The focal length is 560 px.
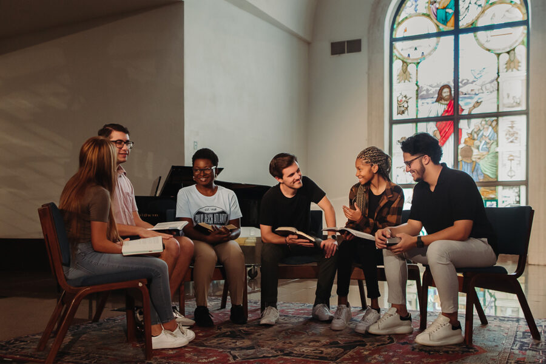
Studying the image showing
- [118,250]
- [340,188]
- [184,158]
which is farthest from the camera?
[340,188]

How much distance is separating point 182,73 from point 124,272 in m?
4.45

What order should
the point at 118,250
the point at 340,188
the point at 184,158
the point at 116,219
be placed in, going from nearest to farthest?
1. the point at 118,250
2. the point at 116,219
3. the point at 184,158
4. the point at 340,188

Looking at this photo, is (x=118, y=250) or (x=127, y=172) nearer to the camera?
(x=118, y=250)

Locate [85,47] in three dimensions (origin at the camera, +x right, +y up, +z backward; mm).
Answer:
(-2489, 1789, -7367)

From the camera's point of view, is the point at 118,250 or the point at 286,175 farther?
the point at 286,175

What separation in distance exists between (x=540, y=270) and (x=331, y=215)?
15.3 ft

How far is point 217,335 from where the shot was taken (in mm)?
3156

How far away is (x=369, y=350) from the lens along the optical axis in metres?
2.77

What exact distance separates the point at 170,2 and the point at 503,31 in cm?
510

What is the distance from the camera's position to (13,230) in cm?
781

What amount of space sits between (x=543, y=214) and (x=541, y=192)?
309mm

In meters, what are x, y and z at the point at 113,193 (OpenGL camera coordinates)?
(-0.77, -0.05, -2.67)

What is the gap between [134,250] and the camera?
2.63 meters

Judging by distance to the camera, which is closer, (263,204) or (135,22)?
(263,204)

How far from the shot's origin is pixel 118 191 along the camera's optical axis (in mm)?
3271

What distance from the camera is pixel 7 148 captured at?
7906 millimetres

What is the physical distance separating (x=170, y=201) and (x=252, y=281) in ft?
4.72

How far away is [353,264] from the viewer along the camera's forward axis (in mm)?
3512

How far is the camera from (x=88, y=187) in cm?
258

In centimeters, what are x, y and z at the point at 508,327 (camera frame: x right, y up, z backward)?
(141, -87, -331)

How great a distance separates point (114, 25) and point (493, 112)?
224 inches

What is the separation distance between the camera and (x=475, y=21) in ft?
28.5
